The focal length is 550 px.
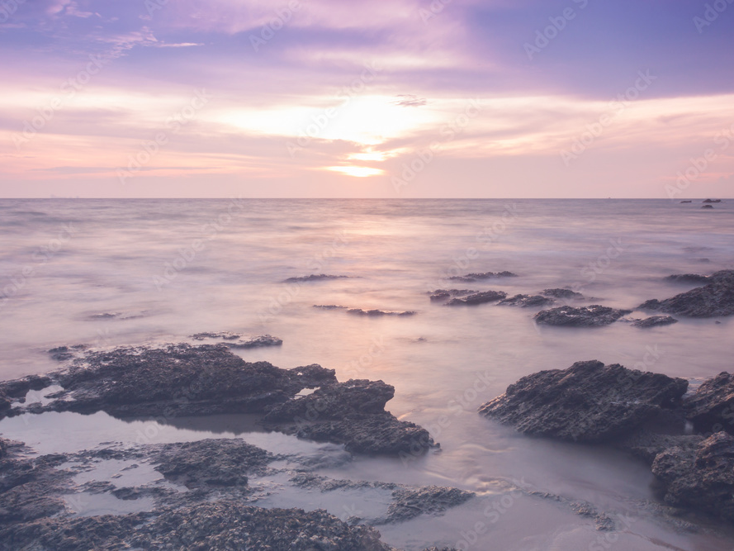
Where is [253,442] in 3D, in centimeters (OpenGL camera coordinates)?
(-134, -197, -652)

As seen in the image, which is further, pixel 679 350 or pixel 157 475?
pixel 679 350

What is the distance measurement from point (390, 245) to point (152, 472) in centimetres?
2908

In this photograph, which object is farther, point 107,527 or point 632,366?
point 632,366

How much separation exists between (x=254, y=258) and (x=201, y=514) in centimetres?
2269

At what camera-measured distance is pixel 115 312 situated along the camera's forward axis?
44.8ft

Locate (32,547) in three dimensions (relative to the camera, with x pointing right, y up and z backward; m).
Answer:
(-2.65, -2.16, -4.43)

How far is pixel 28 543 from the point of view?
4492 millimetres

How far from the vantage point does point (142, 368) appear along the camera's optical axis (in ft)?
26.9

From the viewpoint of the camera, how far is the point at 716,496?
4971mm

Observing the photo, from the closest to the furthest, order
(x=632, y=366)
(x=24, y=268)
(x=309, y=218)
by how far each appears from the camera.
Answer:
1. (x=632, y=366)
2. (x=24, y=268)
3. (x=309, y=218)

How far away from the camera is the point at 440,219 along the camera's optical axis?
73.2 m

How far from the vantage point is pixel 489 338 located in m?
11.2

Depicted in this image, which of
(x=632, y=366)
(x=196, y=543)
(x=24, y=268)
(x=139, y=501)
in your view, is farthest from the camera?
(x=24, y=268)

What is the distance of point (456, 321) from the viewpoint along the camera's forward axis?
41.4 feet

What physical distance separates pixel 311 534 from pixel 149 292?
1396cm

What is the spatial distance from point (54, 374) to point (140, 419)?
97.1 inches

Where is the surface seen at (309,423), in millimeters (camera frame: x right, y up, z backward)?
(-717, -1838, -6842)

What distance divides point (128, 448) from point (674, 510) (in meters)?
5.71

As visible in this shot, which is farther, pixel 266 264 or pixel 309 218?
pixel 309 218

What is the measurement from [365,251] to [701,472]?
25745 millimetres

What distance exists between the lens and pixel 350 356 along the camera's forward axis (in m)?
10.2

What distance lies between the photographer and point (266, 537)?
4260mm
